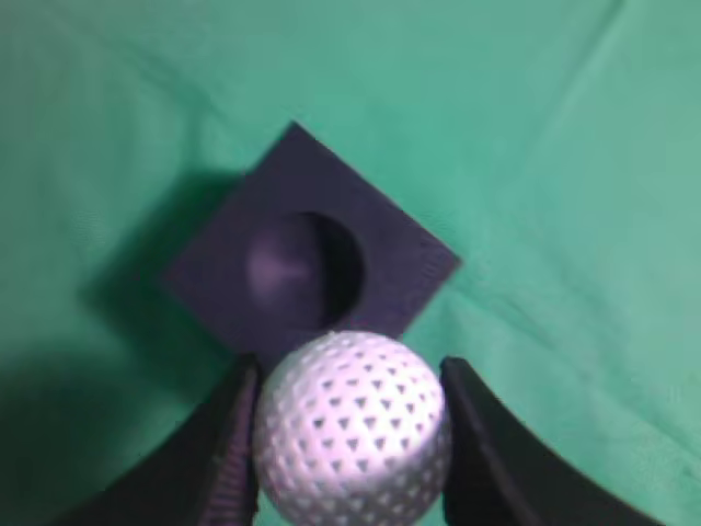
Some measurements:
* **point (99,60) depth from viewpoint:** 316 millimeters
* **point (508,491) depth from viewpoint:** 70 millimeters
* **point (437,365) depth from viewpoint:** 272 millimeters
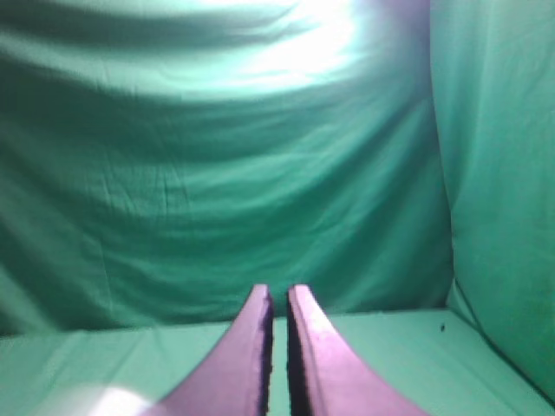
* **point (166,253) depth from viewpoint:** 734 millimeters
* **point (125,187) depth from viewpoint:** 714 millimeters
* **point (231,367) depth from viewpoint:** 76 millimeters
